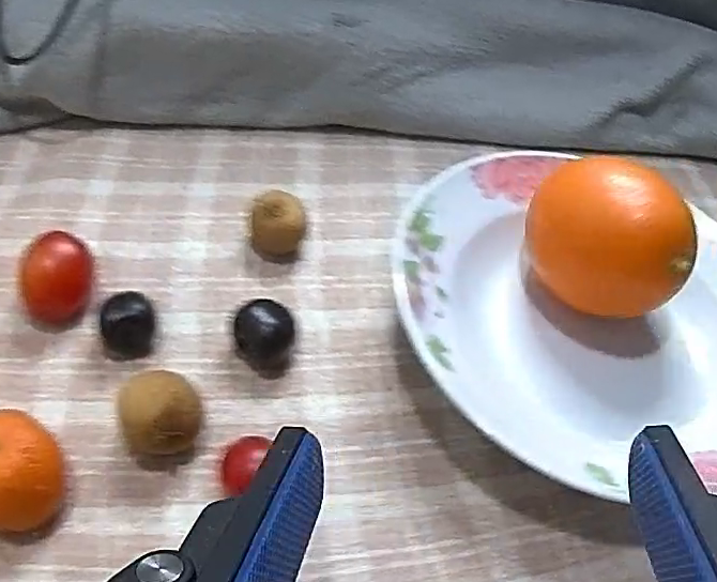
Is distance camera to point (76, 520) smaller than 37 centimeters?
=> Yes
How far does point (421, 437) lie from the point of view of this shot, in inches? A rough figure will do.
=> Looks like 9 inches.
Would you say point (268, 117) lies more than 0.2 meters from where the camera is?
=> Yes
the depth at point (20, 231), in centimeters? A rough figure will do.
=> 26 centimeters.
